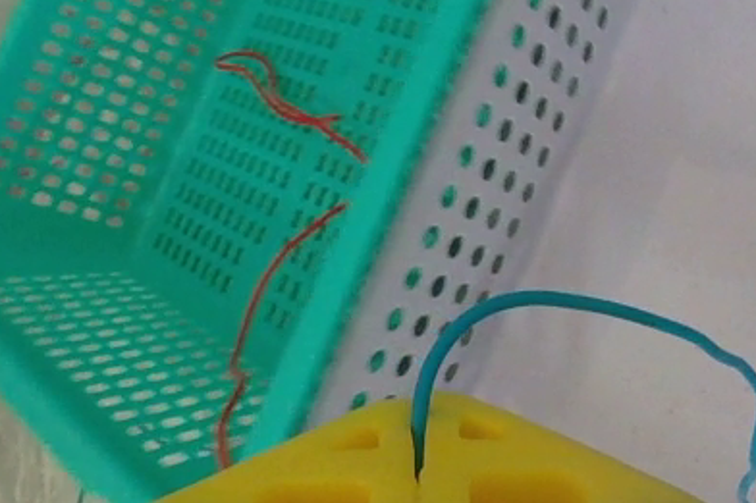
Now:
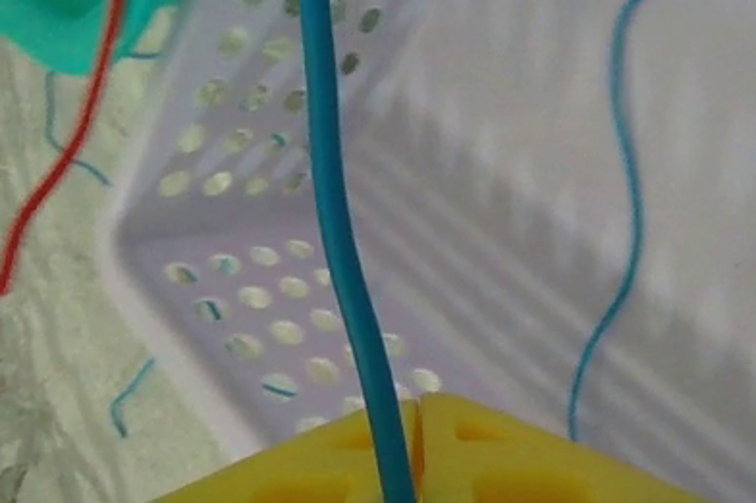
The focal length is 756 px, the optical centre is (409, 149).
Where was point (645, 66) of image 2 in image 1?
out of view
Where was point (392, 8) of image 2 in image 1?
hidden
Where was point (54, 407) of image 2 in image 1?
out of view
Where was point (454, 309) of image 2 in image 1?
out of view
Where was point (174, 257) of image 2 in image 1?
out of view
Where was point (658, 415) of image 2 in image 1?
out of view
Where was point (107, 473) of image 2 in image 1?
out of view
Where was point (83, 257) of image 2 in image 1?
out of view
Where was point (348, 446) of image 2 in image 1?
on the gripper
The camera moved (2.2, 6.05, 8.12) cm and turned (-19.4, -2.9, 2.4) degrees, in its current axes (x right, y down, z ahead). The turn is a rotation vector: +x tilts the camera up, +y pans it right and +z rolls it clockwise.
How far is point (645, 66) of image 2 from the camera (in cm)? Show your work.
In image 1: out of view, so can't triangulate
Depth ≈ 19.7 cm
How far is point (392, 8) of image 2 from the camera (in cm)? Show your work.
In image 1: hidden, so can't triangulate
Depth ≈ 22.2 cm
